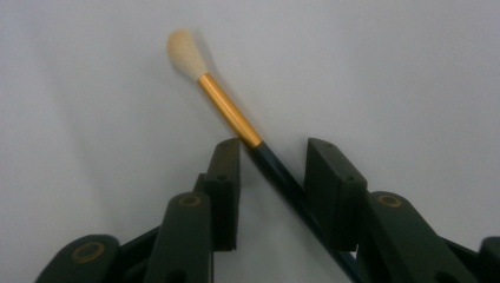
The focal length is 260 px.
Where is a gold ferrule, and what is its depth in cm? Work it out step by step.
Location: (234, 116)
Edges: (201, 77), (256, 145)
Size in the image = sqrt((256 - 201)^2 + (145 - 77)^2) = 87 px
Real size ≈ 3.8 cm
Depth = focal length * real size / size in the image = 260 * 3.8 / 87 = 11.4 cm
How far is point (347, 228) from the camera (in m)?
0.073
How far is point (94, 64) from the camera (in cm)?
11.3
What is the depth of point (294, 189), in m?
0.111
